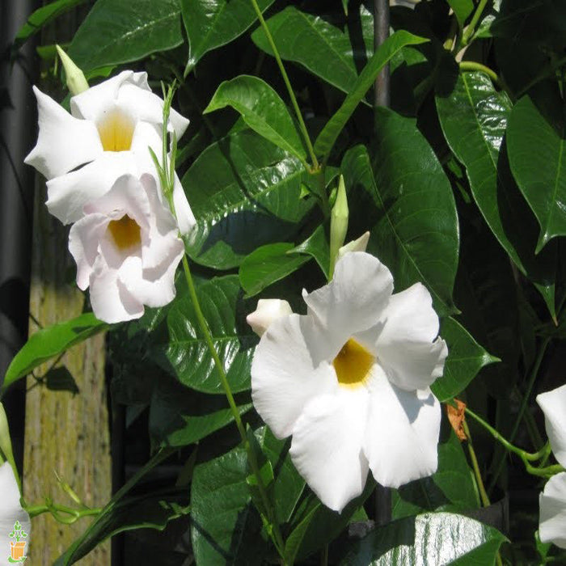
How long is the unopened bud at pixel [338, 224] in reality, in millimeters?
35 mm
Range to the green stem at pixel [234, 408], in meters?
0.423 m
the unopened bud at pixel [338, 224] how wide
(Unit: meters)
0.006 m
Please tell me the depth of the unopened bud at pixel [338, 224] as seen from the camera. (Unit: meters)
0.428 m
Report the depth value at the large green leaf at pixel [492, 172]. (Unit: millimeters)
498 mm
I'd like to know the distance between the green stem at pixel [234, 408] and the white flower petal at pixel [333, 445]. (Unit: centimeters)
4.9 cm
